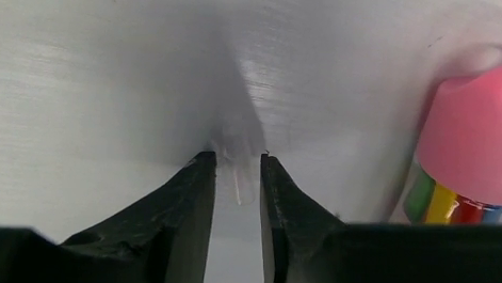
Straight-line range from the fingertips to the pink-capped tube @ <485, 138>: 8 centimetres.
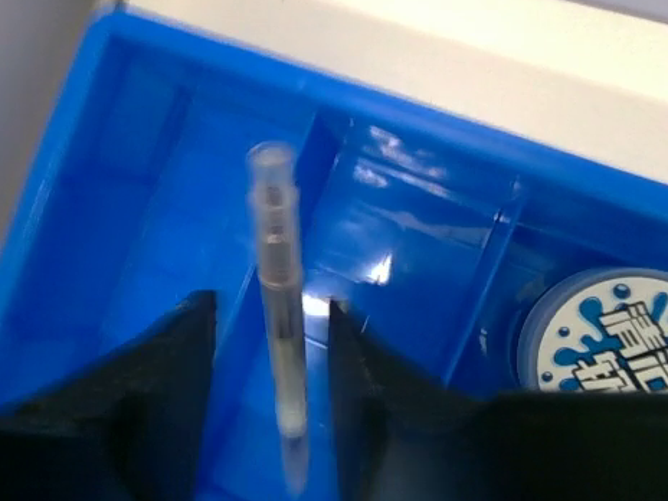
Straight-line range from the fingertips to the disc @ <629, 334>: 11 centimetres.
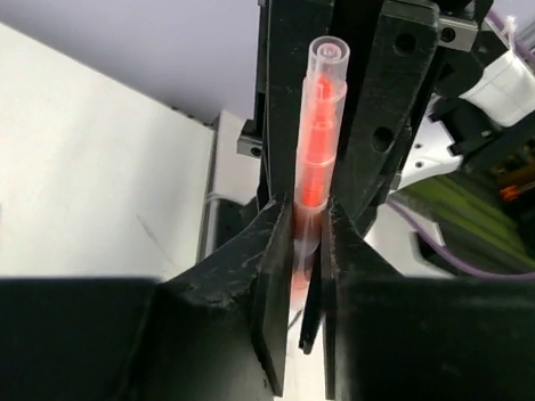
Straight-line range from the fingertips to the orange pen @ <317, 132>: 4 centimetres.
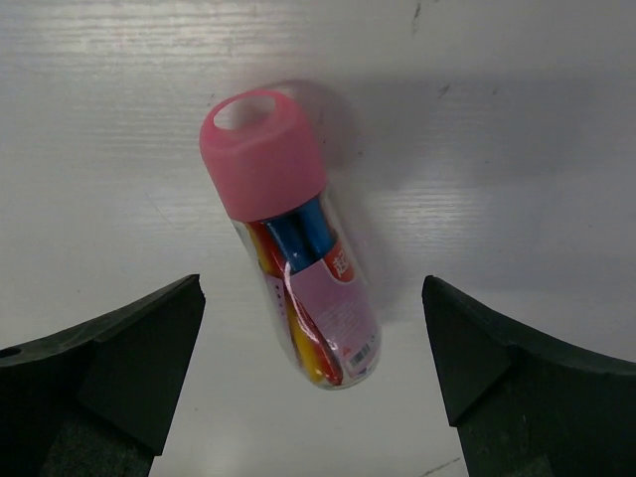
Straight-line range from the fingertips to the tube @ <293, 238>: 2 centimetres.
